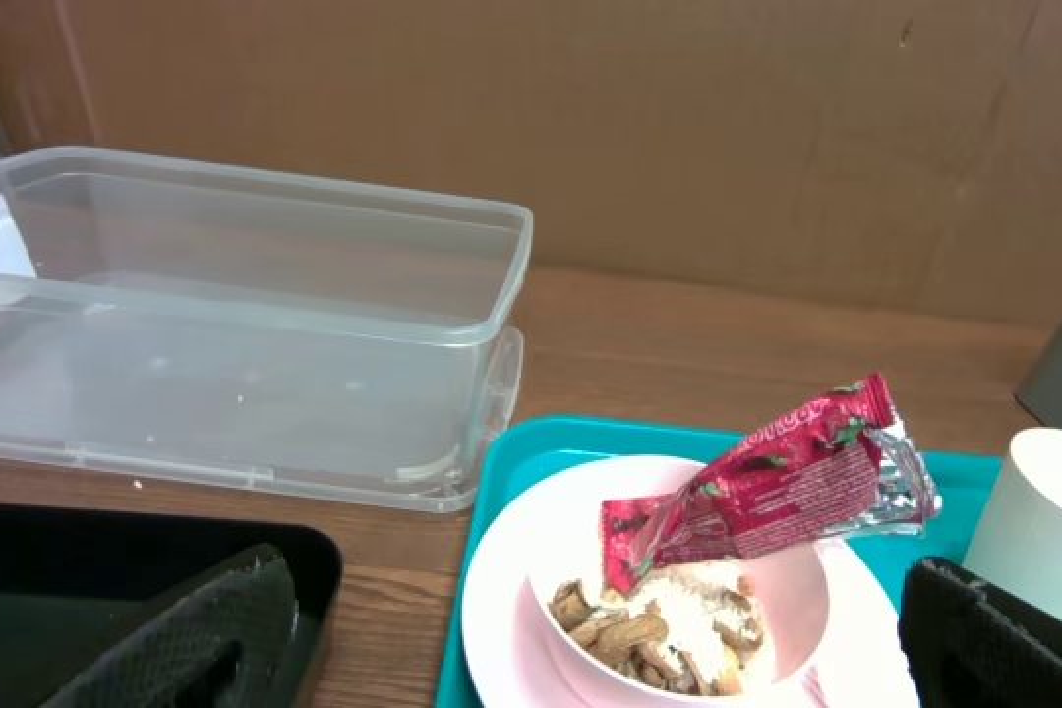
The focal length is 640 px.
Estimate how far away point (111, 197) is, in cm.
41.3
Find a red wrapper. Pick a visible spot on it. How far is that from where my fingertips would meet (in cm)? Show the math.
Where the fingertips would meet: pixel (593, 582), depth ≈ 9.5 cm
Red wrapper: pixel (775, 482), depth ≈ 23.7 cm
Forward = object depth - fingertip depth = 23.7 - 9.5 = 14.2 cm
Right of the fingertips ≈ 6.6 cm
Down from the fingertips ≈ 1.3 cm
Straight-line distance = √(forward² + right² + down²) = √(14.2² + 6.6² + 1.3²) = 15.7 cm
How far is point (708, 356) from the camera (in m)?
0.500
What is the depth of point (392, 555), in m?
0.296
